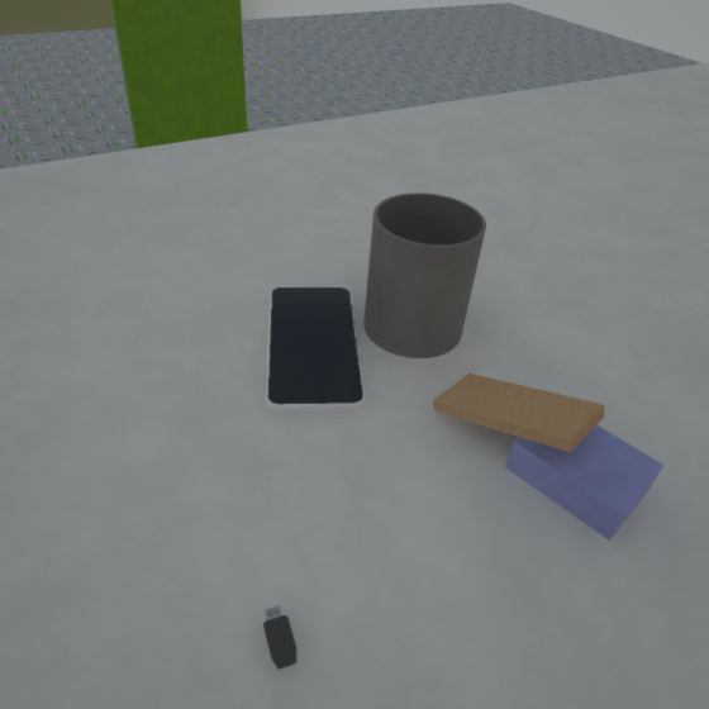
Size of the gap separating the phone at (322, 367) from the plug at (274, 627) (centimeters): 15
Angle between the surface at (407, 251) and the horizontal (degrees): 90
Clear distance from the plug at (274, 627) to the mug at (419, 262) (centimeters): 23
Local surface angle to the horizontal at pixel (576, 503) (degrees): 90
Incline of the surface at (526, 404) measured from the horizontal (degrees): 22
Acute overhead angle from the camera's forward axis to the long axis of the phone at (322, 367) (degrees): 8
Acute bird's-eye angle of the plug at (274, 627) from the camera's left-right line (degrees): 70
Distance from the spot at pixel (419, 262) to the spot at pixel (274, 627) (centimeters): 26
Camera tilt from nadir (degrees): 50
